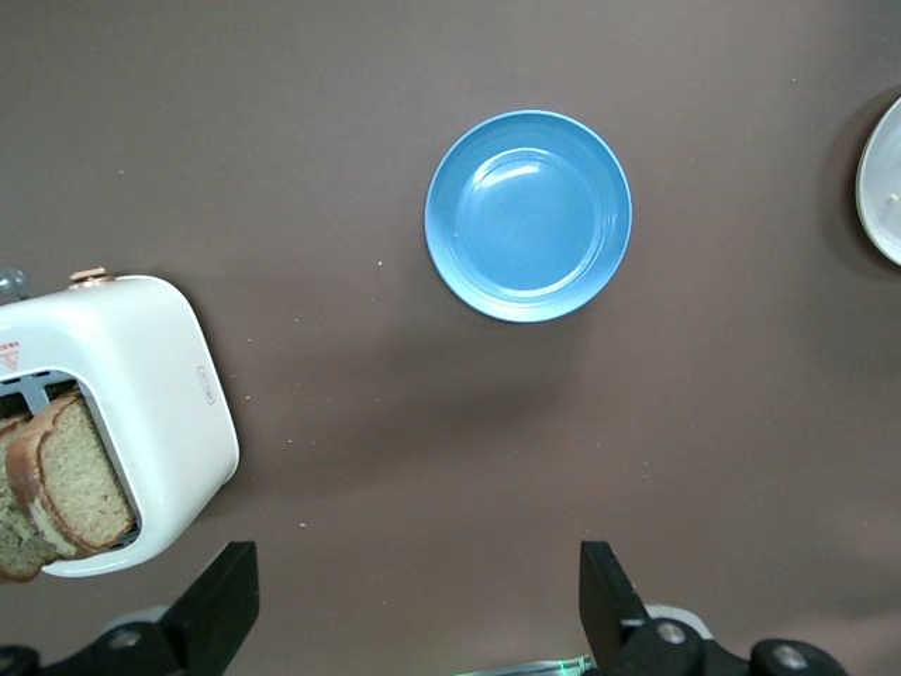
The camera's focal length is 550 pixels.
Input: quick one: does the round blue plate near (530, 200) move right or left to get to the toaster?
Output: Left.
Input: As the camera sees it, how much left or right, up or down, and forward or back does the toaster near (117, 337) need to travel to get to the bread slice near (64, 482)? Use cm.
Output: Left 0.7 centimeters, down 9.9 centimeters, back 4.7 centimeters.
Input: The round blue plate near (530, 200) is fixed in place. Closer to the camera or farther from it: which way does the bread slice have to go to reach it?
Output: Farther.
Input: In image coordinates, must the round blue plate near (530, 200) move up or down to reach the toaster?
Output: Down.
